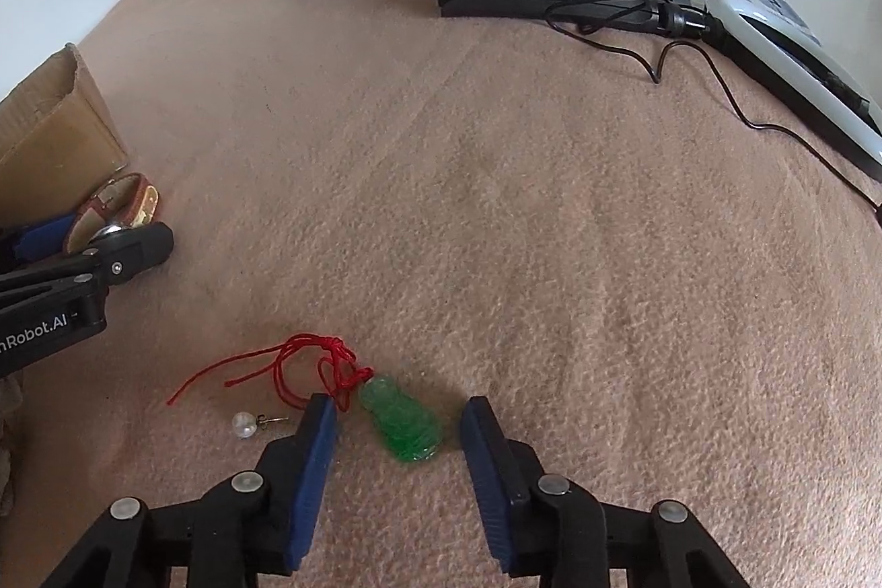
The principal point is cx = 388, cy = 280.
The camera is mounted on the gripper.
[request] Report the vector from the camera to the green pendant as three numbers in cm, with axes x right, y down, z forward.
[reply] (0.5, 3.9, 11.9)
[request] Output the position of the pearl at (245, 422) relative to the camera: x, y, z in cm, axes x right, y down, z forward.
[reply] (-4.7, 4.1, 12.2)
